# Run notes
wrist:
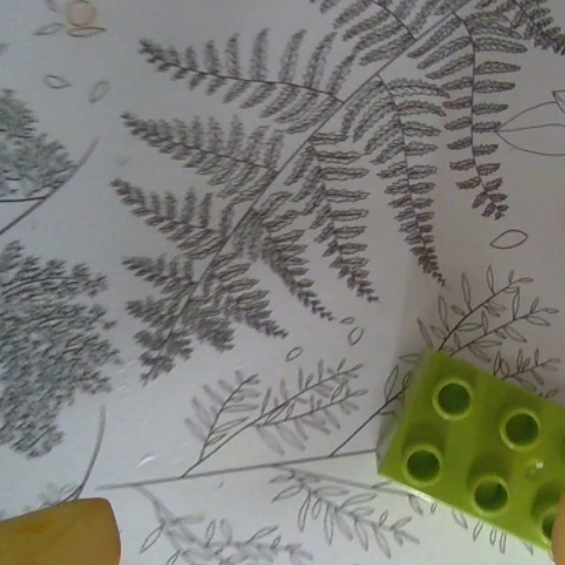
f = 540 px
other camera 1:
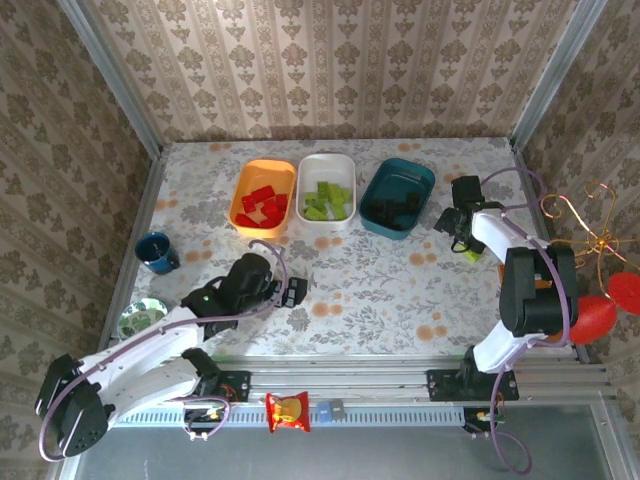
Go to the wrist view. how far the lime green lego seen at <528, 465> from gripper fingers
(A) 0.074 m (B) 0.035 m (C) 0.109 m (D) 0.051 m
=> (D) 0.051 m
